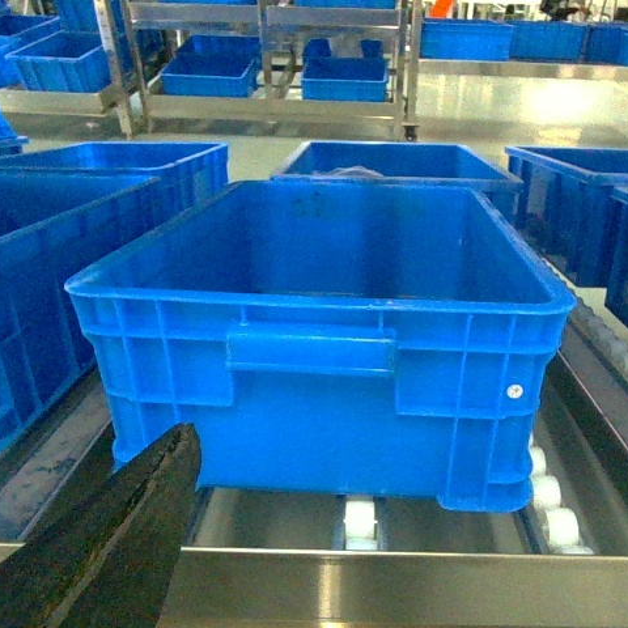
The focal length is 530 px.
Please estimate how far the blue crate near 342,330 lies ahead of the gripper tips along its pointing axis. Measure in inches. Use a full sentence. Along the tool axis, the blue crate near 342,330 sits beyond the tool tip by 7.5 inches.
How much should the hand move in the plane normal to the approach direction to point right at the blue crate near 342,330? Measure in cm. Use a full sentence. The in-plane displacement from the gripper axis to the blue crate near 342,330 amounts to 2.4 centimeters to the left and 9.1 centimeters down.
